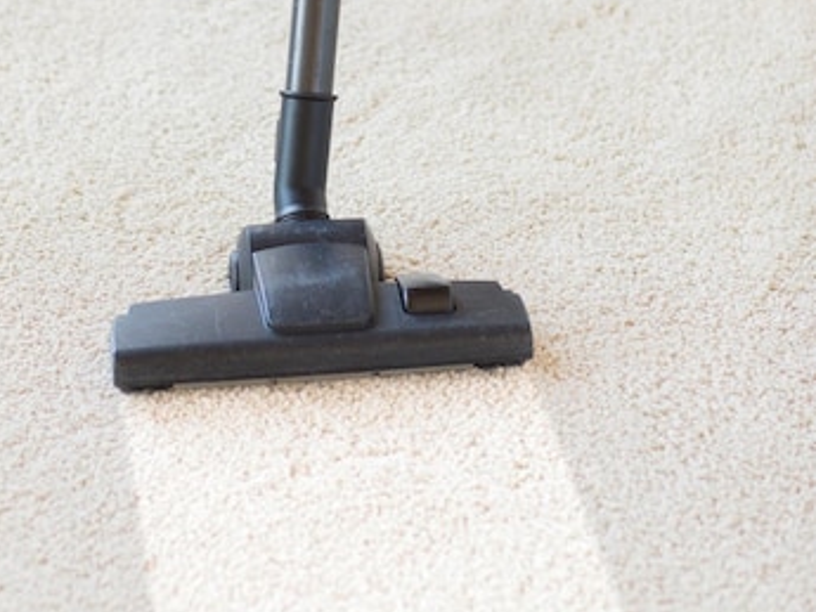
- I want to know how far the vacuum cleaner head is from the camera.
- 185 centimetres.
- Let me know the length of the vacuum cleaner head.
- 27 centimetres.
